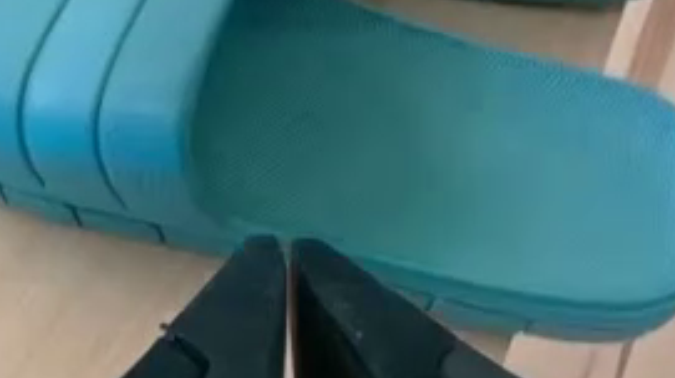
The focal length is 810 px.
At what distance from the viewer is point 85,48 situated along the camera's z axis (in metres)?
0.197

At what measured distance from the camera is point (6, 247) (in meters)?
0.236

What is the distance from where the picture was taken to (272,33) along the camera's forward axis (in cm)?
25.3

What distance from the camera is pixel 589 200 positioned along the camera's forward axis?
0.777ft

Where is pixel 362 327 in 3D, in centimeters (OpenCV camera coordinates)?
(0.2, 1.3, 7.9)

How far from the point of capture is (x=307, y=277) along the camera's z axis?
0.091 metres

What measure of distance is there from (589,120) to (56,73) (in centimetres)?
15.7

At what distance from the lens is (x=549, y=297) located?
0.710 feet

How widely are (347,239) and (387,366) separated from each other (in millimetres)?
146

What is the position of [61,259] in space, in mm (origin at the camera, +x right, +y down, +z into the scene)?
(-84, 22, 237)

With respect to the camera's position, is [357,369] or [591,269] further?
[591,269]

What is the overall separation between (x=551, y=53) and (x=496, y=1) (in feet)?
0.091

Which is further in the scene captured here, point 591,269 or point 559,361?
point 559,361

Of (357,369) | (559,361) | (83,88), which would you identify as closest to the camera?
(357,369)

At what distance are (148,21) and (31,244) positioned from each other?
0.085 meters

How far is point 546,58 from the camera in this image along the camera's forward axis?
0.873 ft

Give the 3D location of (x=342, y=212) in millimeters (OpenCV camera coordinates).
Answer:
(1, 6, 223)

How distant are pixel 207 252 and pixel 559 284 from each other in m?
0.094

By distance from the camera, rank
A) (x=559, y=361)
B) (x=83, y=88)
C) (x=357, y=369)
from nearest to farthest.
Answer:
(x=357, y=369) < (x=83, y=88) < (x=559, y=361)

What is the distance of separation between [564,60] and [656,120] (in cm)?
4.0

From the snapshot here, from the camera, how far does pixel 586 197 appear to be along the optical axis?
23.7cm

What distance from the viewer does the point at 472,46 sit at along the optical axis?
0.864 feet
